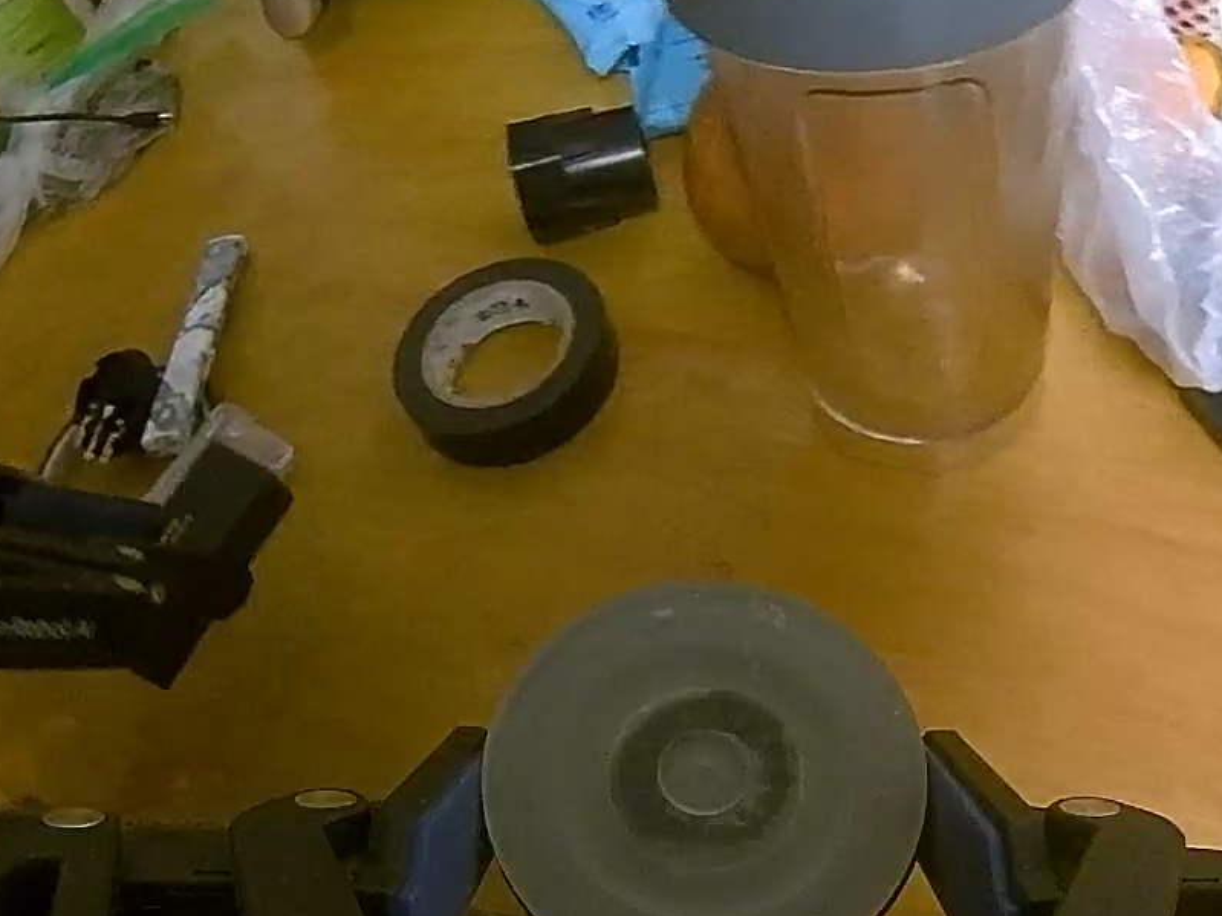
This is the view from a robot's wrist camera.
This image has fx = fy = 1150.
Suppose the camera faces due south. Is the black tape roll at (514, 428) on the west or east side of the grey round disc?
east
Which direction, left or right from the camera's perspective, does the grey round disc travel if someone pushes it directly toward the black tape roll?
left
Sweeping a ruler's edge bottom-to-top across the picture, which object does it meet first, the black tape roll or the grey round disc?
the grey round disc
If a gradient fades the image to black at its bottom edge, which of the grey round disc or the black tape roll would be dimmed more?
the grey round disc
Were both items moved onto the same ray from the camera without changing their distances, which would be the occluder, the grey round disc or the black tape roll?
the grey round disc
